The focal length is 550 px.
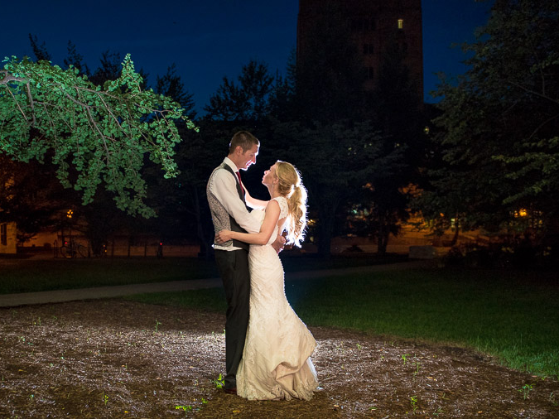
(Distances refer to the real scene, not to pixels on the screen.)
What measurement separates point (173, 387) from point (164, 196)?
2093cm

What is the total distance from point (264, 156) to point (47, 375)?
23611 millimetres

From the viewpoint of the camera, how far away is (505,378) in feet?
19.0

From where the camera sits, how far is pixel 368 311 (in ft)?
33.8

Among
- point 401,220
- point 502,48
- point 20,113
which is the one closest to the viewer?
point 20,113

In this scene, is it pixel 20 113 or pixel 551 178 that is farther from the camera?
pixel 551 178

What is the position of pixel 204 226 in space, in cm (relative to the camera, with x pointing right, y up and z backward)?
(-409, -92, -2989)

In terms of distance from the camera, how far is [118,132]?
5529 millimetres

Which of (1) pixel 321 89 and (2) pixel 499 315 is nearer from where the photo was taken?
(2) pixel 499 315

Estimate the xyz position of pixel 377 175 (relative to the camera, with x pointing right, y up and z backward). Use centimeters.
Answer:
(504, 173, -2895)

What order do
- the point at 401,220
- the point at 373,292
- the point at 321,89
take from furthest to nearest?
1. the point at 401,220
2. the point at 321,89
3. the point at 373,292

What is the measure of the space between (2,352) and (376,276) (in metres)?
12.9

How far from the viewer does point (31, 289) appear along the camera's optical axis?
12.4m

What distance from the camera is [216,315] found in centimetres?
953

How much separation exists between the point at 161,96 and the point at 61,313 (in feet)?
17.4

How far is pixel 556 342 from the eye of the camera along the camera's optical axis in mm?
7911

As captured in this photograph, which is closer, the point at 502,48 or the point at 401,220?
the point at 502,48

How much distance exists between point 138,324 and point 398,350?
3.85 meters

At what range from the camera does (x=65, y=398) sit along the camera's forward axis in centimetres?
448

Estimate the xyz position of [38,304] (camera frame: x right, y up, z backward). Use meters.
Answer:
(-4.42, -1.74, -9.98)

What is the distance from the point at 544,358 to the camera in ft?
22.1

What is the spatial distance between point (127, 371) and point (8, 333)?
2.52 metres

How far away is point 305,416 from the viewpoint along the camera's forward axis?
14.3 feet
